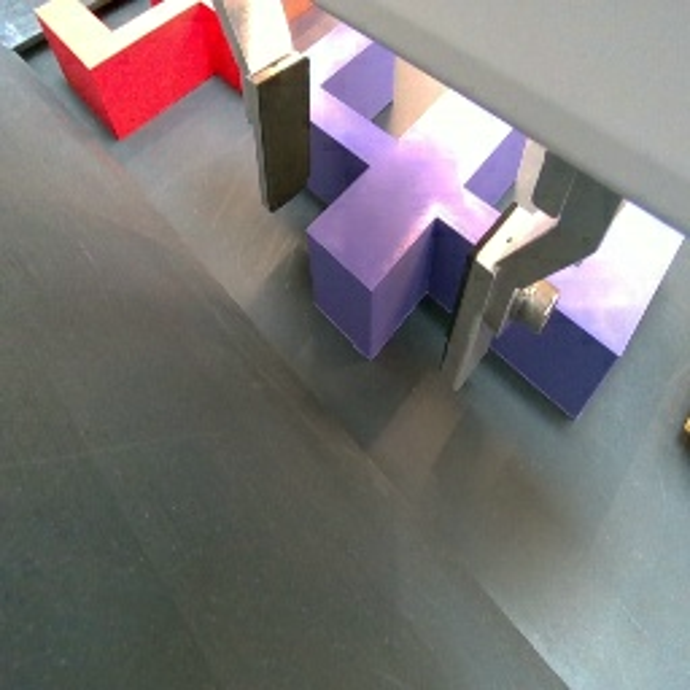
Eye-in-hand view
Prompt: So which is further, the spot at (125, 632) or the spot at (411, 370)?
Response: The spot at (411, 370).

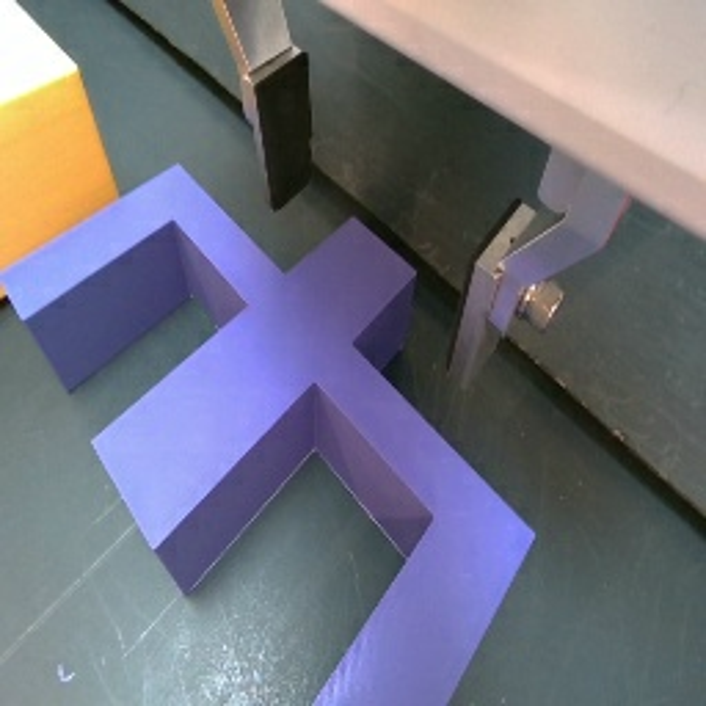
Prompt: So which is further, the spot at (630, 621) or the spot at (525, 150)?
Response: The spot at (525, 150).

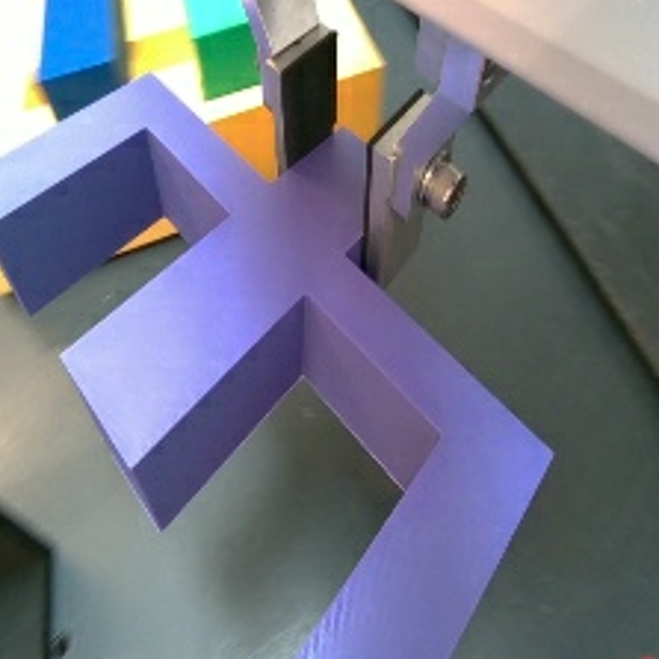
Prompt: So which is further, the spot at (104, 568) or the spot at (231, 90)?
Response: The spot at (231, 90).

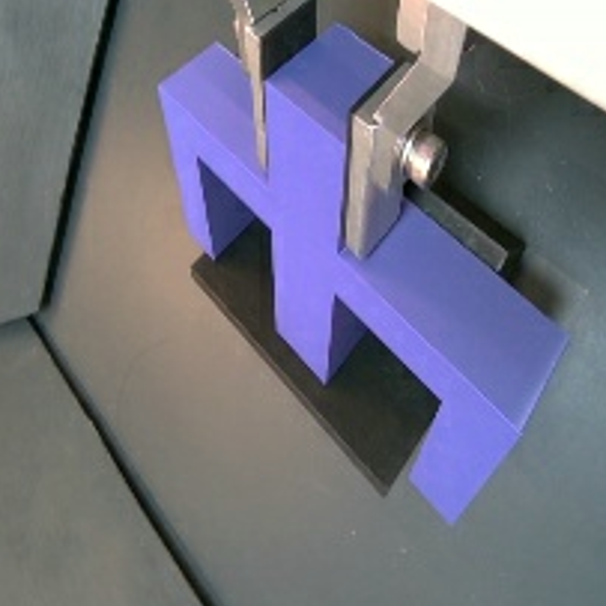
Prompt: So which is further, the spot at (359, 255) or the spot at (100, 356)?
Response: The spot at (100, 356).

